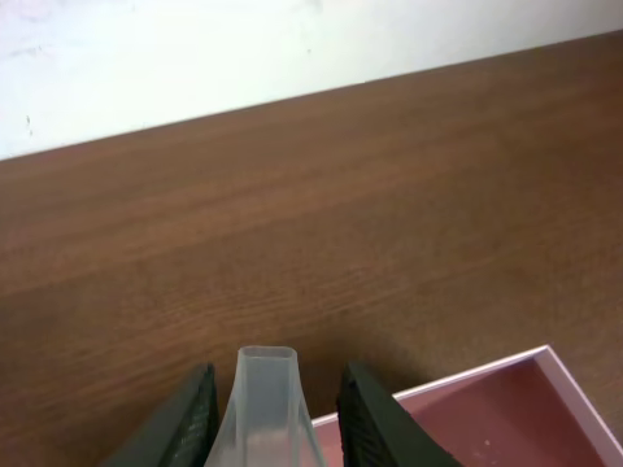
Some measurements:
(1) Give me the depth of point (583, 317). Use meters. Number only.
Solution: 0.327
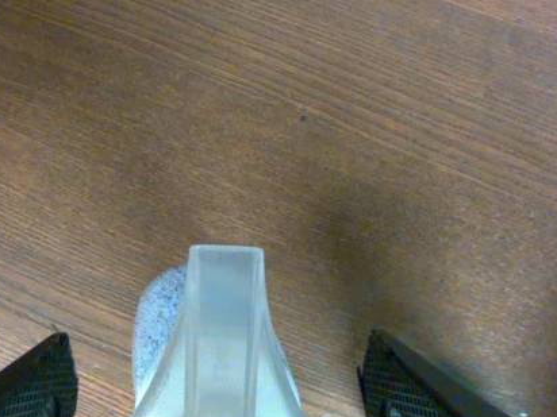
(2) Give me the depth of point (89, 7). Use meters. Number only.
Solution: 0.261
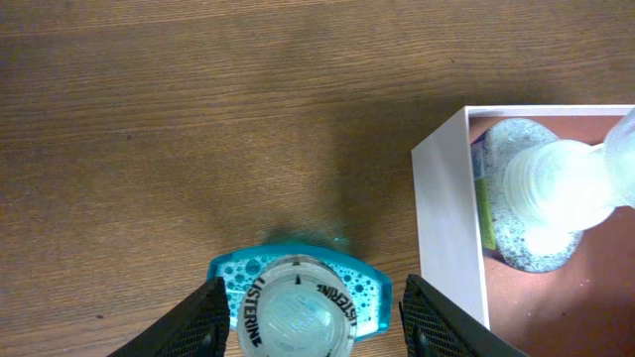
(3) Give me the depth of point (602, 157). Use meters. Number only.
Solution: 0.118
